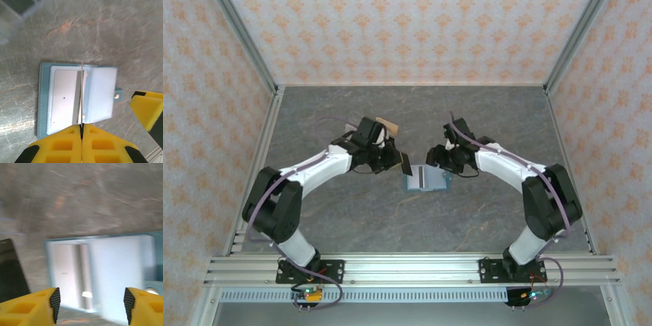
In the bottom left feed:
Which way, and how far, should the hand shift sideways to be centered on the holder seen at x=117, y=271?
0.028 meters to the right

How far forward of the tool tip is the holder seen at x=117, y=271, along the tool axis?
0.048 meters

